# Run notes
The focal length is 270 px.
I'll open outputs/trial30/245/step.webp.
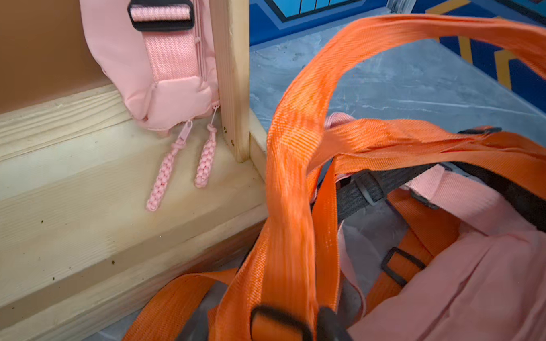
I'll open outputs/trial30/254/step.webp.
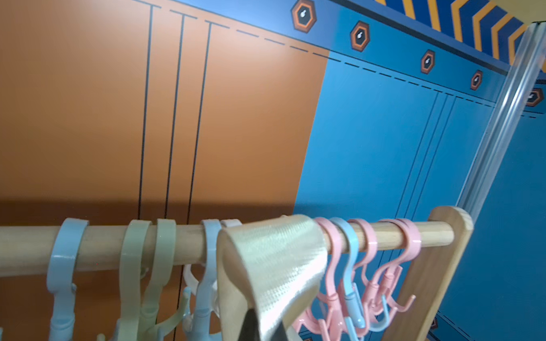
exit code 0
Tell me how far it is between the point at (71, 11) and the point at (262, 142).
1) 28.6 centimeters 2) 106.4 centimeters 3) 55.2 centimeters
1)
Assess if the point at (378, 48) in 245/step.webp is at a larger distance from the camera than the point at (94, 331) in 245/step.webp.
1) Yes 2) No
2)
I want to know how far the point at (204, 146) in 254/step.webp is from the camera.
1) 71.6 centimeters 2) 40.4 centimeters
2)
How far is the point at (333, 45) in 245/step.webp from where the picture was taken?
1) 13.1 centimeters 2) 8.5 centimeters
1)
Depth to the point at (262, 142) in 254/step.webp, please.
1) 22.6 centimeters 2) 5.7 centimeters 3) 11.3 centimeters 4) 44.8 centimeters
4)
